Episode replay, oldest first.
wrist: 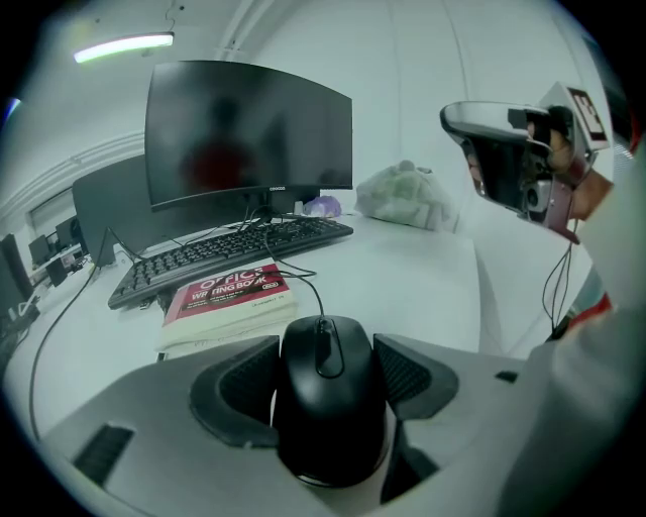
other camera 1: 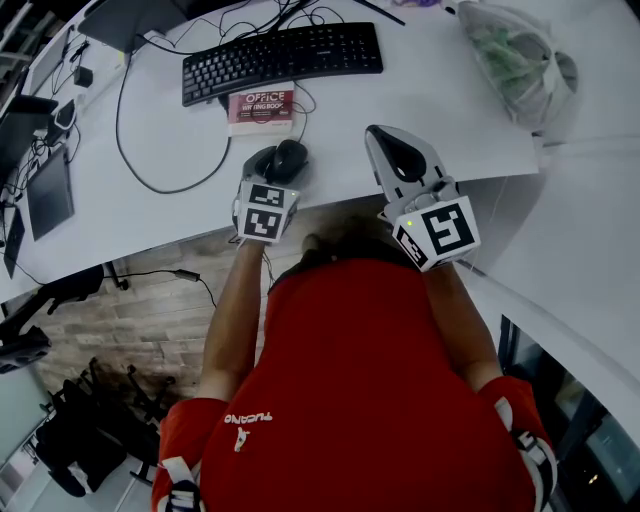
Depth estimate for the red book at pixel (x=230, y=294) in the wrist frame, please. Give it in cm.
14.7 centimeters.
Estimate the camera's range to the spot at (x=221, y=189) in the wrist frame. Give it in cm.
29.7 centimeters.
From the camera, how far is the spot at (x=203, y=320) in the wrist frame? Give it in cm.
11.2 centimeters.
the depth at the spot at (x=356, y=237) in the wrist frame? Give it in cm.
36.4 centimeters.
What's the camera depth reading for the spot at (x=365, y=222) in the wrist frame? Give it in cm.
52.0 centimeters.
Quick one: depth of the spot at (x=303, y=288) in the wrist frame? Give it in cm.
18.4 centimeters.
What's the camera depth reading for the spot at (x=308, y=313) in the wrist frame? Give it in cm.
14.7 centimeters.
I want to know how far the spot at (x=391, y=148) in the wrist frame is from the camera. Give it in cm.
56.9 centimeters.
